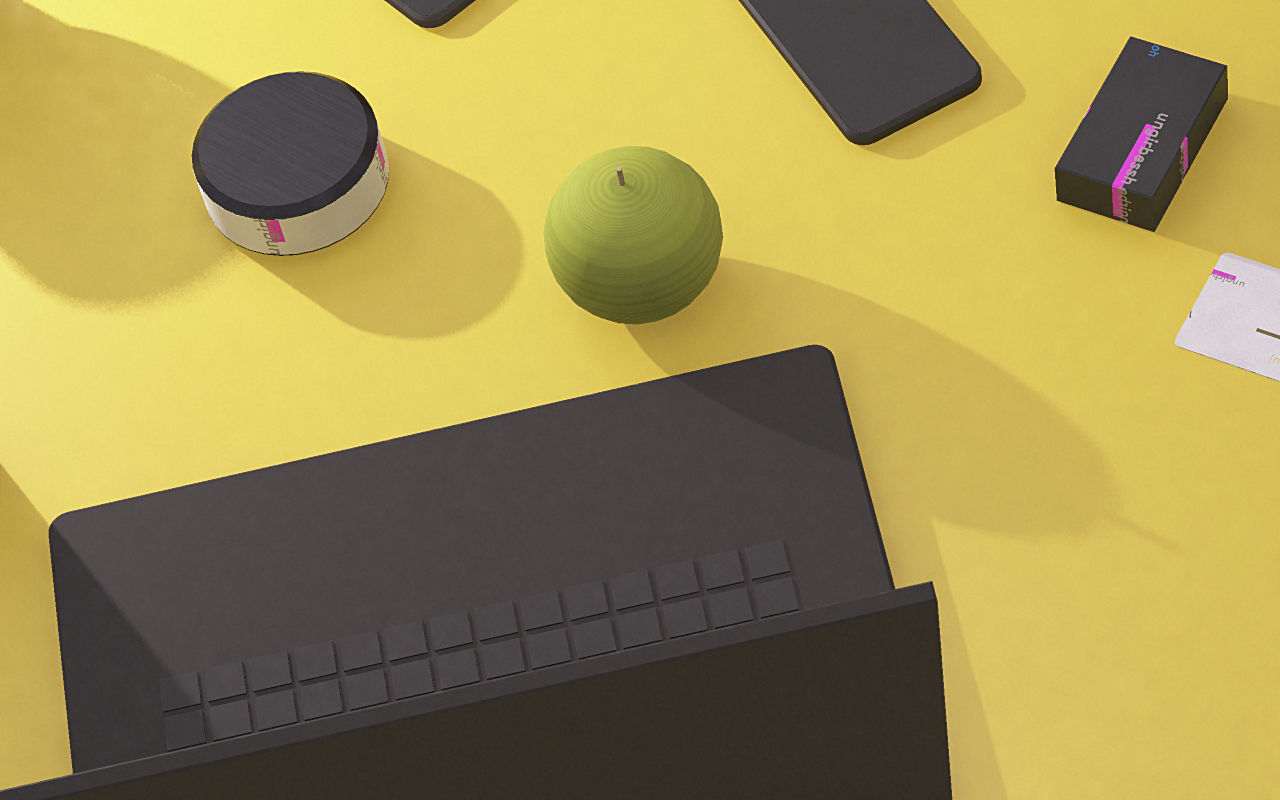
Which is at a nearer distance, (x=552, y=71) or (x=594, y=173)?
(x=594, y=173)

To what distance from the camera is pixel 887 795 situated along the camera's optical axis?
144.5cm

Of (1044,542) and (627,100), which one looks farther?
(627,100)

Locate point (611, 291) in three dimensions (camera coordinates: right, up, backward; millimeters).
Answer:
(-12, 46, -1597)

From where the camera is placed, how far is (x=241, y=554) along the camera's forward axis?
1.583m

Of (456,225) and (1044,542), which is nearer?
(1044,542)

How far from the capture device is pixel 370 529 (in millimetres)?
1582

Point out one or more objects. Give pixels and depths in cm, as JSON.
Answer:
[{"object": "can", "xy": [290, 163], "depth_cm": 167.5}, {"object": "box", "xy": [1141, 133], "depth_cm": 163.4}]

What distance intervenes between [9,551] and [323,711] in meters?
0.176

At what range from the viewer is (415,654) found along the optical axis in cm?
154.2

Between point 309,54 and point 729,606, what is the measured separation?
38.2cm

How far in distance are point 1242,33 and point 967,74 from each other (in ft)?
0.411

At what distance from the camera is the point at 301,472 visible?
1604 mm

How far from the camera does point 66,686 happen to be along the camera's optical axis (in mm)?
1557

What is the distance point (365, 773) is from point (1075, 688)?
0.329 metres

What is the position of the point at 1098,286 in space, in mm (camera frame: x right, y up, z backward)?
(197, 49, -1620)

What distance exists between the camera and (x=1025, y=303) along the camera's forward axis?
1.620 meters

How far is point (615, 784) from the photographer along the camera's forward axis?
137.7cm
